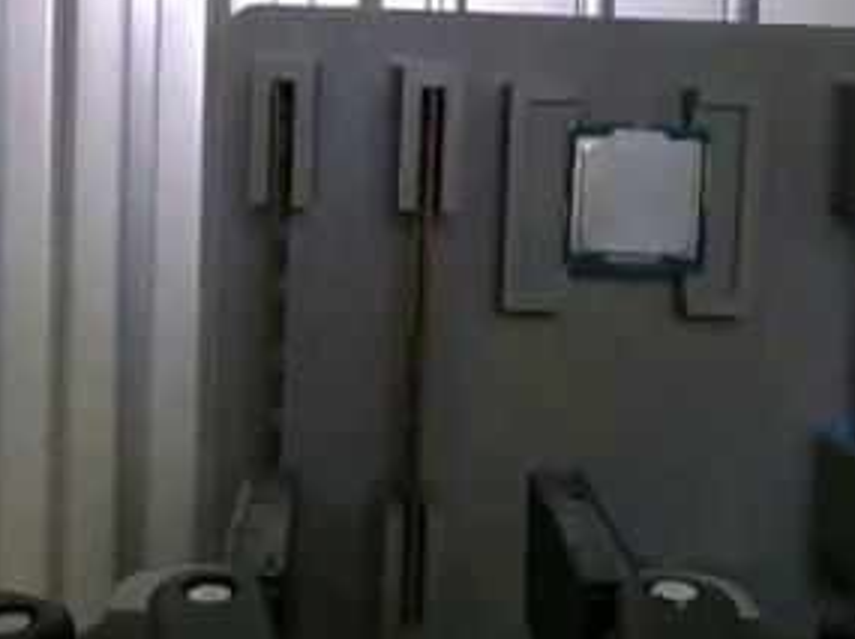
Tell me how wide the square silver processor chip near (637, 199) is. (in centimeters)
3 centimeters, roughly.
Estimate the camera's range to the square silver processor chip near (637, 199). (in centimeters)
30 centimeters, roughly.
